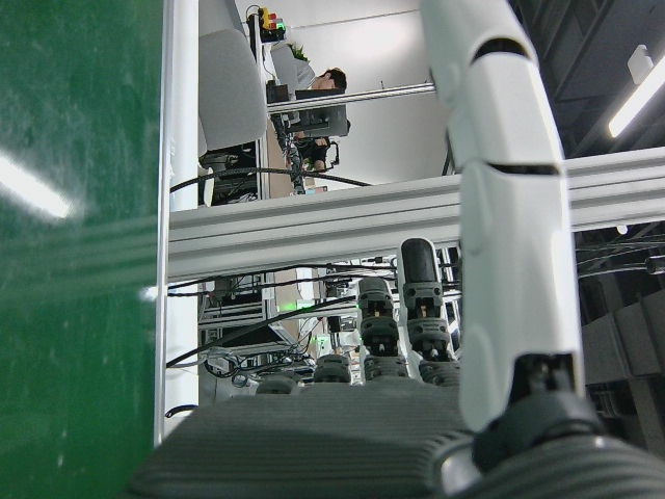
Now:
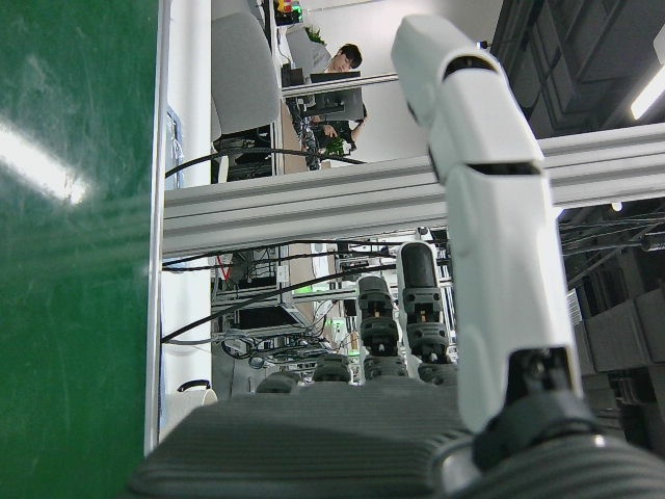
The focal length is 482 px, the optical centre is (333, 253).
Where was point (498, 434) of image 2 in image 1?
on the gripper
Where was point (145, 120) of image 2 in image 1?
[147, 144]
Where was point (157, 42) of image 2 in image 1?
[158, 62]
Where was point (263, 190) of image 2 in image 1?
[260, 214]
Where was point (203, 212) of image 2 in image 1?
[199, 236]
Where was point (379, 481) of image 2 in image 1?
on the gripper
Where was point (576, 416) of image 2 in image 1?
on the gripper
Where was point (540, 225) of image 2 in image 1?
on the gripper
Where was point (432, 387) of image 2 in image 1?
on the gripper
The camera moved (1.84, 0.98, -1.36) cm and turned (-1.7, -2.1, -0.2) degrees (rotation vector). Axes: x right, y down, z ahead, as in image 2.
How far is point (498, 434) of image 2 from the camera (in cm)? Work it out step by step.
In image 1: it moves with the camera, so can't triangulate
Depth: about 6.9 cm
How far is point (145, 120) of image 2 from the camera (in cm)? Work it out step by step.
In image 1: (147, 144)
Lens distortion: small
Corrected for the turn = (147, 144) rotated by (1.7, 2.1, 0.2) degrees = (166, 130)
Parallax in x = 166 - 145 = 21 px
Pixels from centre = 166 - 333 = -167 px
Depth = (focal length * move right - pixels from centre * move ahead) / parallax = (482 * 1.84 - (-167) * (-1.36)) / 21 = (886.88 - 227.12) / 21 = 659.76 / 21 = 31.4 cm
